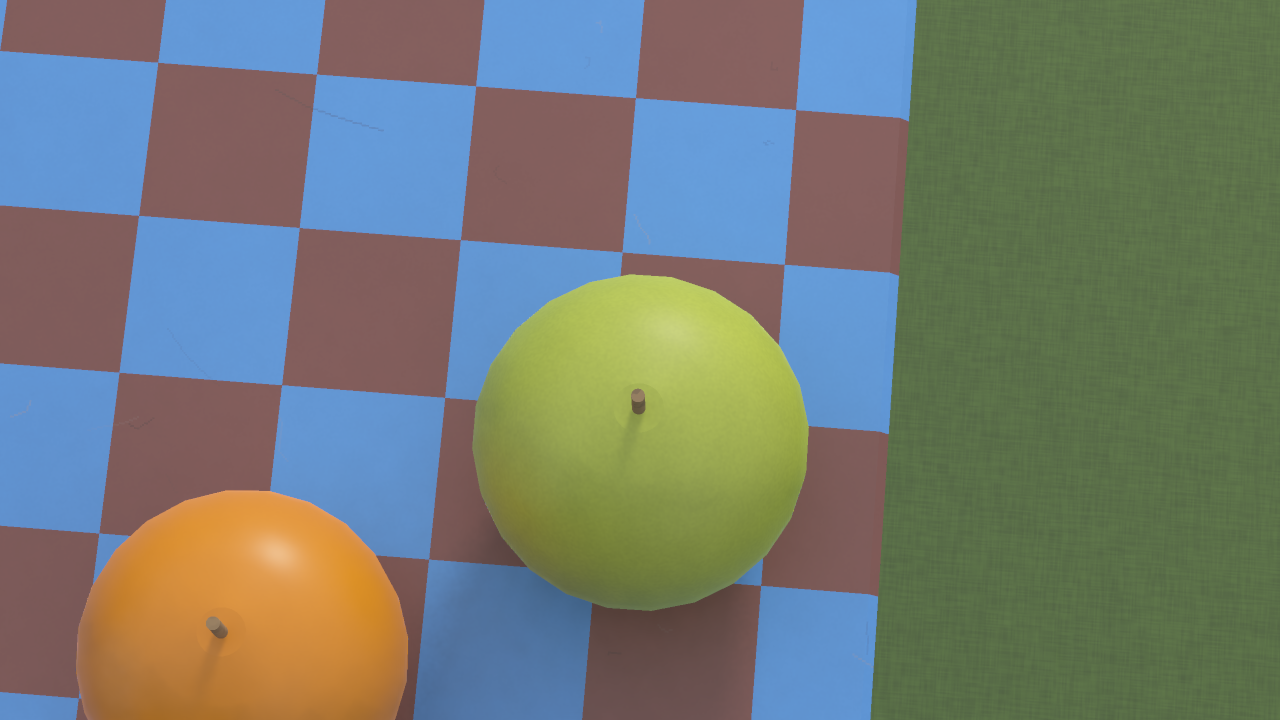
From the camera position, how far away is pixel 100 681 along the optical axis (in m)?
0.564

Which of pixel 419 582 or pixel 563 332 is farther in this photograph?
pixel 419 582

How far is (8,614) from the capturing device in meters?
0.616

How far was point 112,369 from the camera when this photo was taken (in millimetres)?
627

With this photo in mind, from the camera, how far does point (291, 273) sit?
63.1 centimetres

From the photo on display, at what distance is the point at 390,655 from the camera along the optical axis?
0.572m

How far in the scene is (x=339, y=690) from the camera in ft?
1.842

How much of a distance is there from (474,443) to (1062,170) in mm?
995

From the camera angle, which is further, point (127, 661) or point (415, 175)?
point (415, 175)

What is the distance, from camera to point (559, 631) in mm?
613

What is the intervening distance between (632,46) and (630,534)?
0.124 m

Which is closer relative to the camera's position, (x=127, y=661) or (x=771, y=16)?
(x=127, y=661)

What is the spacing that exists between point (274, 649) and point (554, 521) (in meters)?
0.056

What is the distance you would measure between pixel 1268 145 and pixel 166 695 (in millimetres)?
1081

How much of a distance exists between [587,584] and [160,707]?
8.2 centimetres

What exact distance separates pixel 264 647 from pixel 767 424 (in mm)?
101

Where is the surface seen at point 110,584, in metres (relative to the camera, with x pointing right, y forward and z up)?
(-0.098, 0.568, -0.041)

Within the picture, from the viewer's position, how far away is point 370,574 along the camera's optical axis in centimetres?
57.5

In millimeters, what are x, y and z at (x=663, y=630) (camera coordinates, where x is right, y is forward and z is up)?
(5, 613, -54)

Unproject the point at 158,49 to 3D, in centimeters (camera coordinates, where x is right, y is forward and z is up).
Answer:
(-10.1, 64.3, 6.5)

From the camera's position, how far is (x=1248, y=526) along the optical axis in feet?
4.924
